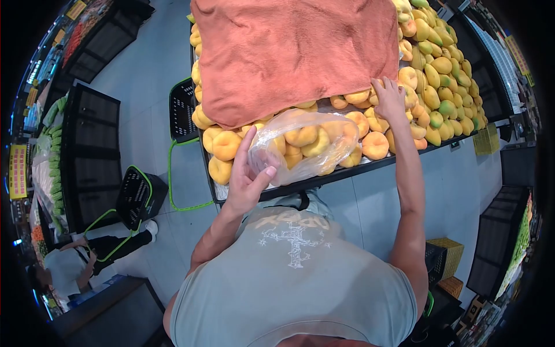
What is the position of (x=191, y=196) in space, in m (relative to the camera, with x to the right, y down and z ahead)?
(-0.830, 0.221, 1.566)

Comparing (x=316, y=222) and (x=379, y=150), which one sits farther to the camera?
(x=379, y=150)

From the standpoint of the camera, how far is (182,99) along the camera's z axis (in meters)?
1.19

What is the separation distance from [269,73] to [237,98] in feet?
0.32

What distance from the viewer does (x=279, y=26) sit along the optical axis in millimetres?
313

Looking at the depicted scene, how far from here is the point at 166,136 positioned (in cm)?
160.8

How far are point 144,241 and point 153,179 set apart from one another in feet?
2.43

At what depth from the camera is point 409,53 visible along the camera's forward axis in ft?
1.17

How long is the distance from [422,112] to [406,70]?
0.481 ft

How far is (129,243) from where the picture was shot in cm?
133.8

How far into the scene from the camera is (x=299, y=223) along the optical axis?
33.3cm

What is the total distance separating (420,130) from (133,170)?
1.85 metres

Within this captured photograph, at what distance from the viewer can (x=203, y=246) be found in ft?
1.12

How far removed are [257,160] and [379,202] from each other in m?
1.45

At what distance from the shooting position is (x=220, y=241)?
33.4cm

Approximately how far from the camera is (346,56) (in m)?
0.35

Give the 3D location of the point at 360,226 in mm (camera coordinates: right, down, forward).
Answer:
(732, 466, 1385)

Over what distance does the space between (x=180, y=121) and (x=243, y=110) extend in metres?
1.06

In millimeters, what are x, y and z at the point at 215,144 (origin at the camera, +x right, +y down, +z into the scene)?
(-167, -78, 450)
